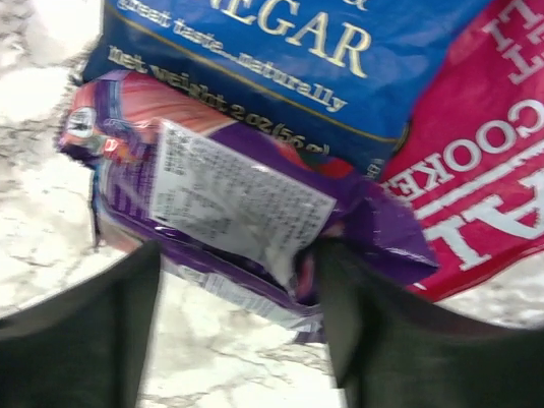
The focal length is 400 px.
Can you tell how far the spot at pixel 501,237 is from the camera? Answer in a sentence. It's about 162 mm away.
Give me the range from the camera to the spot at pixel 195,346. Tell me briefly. 259 mm.
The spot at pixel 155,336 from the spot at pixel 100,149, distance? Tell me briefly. Looks like 161 mm.
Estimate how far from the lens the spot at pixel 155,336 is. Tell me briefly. Roughly 258 mm.
